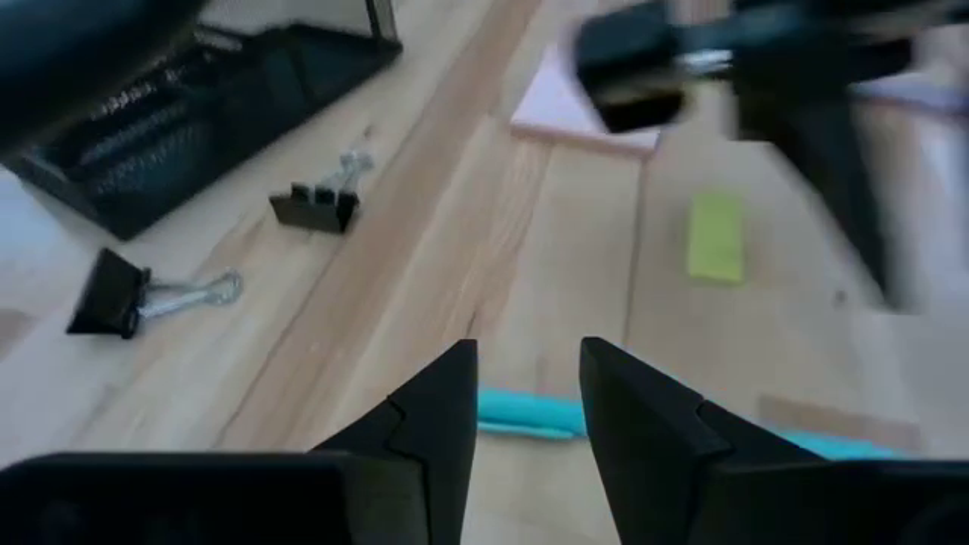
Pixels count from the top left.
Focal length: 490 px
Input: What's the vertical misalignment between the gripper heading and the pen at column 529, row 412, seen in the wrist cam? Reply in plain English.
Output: The up/down offset of the pen at column 529, row 412 from the tool axis, in the tool frame, is 3.4cm down.
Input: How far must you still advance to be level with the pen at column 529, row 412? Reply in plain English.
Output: Along the tool axis, the pen at column 529, row 412 sits beyond the tool tip by 3.0cm.
